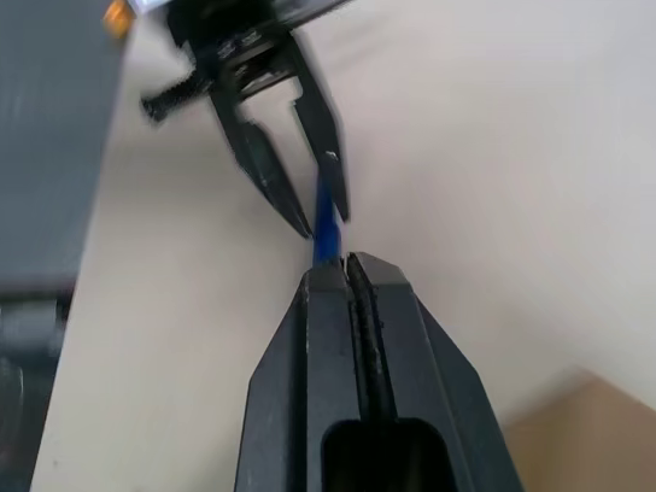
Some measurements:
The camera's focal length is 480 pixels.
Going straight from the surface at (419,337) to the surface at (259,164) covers 5.2 inches.
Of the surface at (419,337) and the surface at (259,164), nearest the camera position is the surface at (419,337).
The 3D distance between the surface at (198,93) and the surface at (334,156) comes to 2.4 inches.
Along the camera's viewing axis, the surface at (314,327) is 2.7 inches out.
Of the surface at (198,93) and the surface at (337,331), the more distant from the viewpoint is the surface at (198,93).
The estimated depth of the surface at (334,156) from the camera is 7.4 inches.
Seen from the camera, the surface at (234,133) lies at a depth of 7.4 inches.
